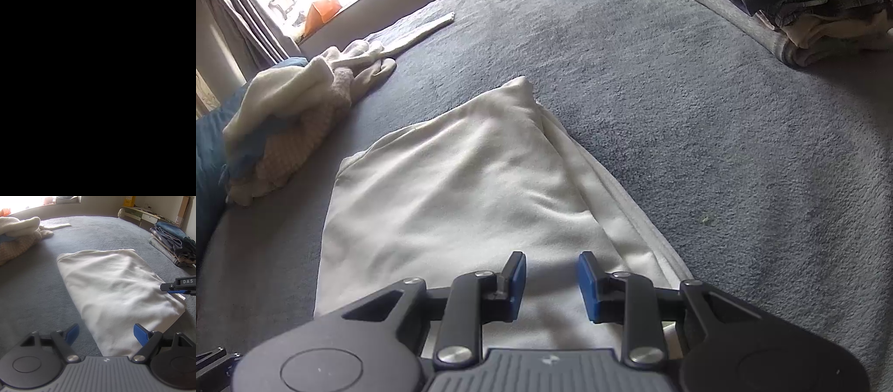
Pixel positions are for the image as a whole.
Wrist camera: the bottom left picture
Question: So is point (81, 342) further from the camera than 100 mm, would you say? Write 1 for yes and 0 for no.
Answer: 1

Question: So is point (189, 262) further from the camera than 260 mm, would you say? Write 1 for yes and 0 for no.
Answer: 1

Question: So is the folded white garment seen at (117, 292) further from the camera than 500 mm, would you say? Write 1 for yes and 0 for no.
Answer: 0

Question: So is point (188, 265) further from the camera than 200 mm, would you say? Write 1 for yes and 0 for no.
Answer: 1

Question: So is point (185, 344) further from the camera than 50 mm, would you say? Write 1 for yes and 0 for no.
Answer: 1

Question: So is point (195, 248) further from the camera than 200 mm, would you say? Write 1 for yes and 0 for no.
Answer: 1

